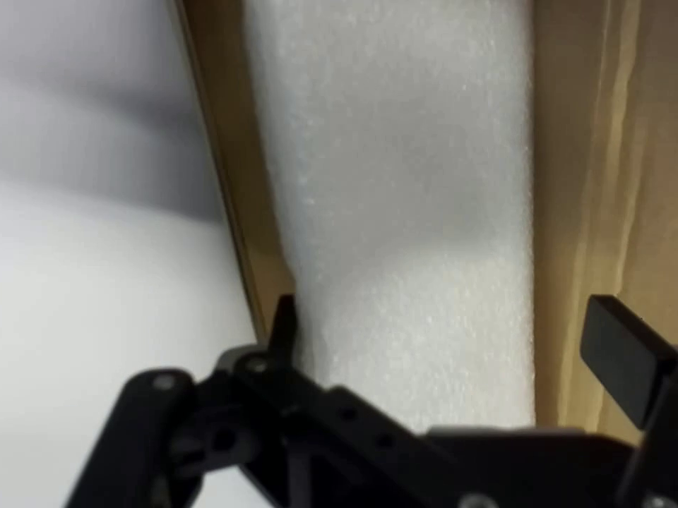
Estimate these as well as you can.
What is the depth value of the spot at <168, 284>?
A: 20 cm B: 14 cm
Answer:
A: 20 cm
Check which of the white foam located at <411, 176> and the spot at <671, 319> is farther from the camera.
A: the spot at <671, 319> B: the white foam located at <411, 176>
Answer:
A: the spot at <671, 319>
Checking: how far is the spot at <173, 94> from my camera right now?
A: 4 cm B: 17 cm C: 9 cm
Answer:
B: 17 cm
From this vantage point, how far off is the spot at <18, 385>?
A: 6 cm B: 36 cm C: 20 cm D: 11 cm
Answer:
C: 20 cm
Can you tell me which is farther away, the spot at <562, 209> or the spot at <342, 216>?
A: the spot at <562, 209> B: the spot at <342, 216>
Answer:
A: the spot at <562, 209>
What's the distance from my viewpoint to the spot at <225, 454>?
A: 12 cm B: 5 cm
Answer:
A: 12 cm
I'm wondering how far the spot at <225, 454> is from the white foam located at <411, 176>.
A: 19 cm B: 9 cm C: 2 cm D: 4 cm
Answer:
B: 9 cm
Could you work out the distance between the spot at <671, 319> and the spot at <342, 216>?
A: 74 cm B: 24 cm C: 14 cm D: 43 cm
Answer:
C: 14 cm
